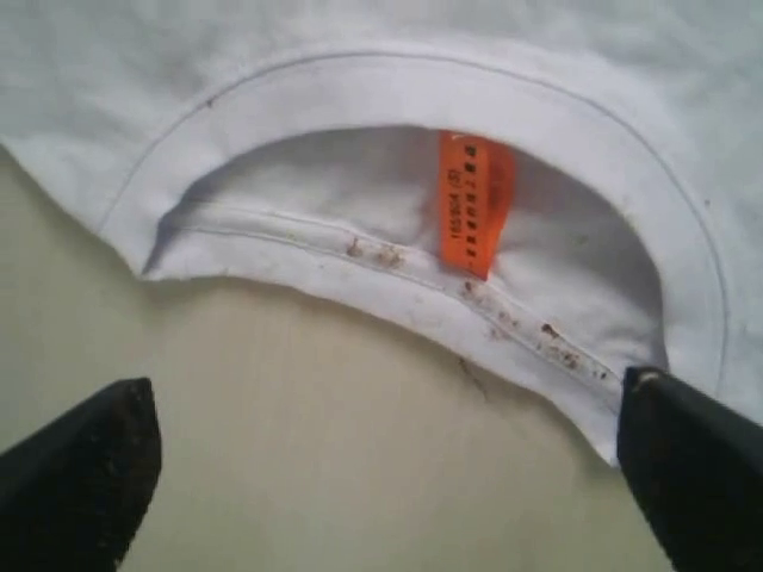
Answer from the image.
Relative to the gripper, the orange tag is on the right.
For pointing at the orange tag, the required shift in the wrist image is up.
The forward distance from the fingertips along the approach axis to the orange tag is 59 mm.
